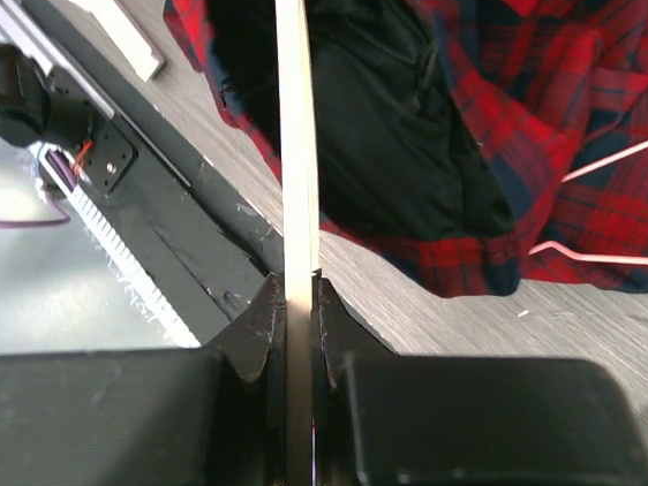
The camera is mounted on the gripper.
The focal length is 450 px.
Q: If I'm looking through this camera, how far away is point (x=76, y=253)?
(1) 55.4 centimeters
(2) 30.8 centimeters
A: (1) 55.4 centimeters
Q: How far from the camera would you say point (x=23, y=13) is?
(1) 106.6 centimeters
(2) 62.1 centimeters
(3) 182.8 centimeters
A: (2) 62.1 centimeters
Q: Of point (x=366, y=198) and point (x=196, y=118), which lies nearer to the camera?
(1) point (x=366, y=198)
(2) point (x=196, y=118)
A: (1) point (x=366, y=198)
